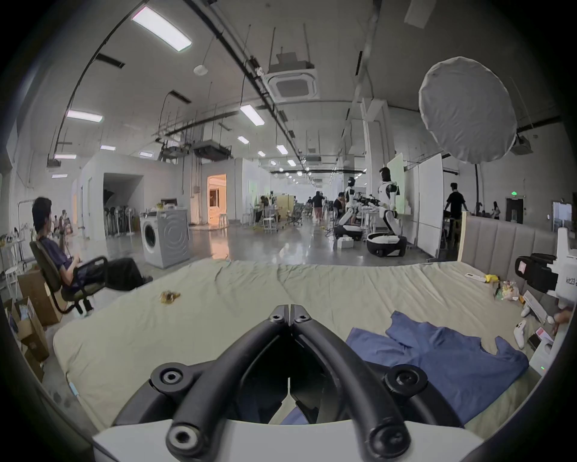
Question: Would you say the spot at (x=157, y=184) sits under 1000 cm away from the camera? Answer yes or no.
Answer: yes

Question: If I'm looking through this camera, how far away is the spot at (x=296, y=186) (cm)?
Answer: 729.5 cm

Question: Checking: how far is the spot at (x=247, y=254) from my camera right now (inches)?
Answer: 126.2 in

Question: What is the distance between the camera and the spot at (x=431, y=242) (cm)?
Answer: 234.5 cm

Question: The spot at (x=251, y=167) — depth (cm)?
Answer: 702.2 cm

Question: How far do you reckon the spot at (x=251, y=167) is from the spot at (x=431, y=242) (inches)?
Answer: 273.4 in

